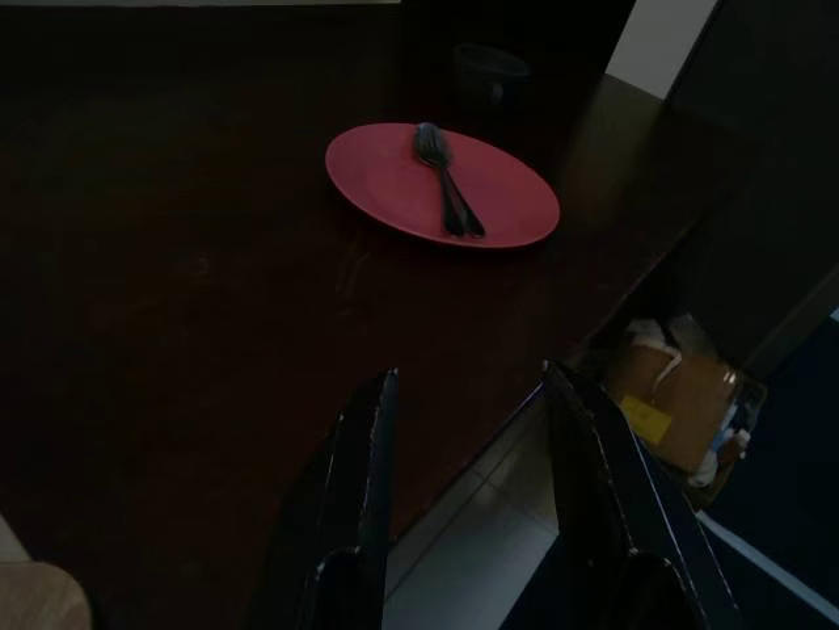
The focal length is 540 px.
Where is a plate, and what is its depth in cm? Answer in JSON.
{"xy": [374, 167], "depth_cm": 49.2}
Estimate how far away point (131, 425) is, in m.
0.257
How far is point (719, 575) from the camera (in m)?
0.063
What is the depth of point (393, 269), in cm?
39.2
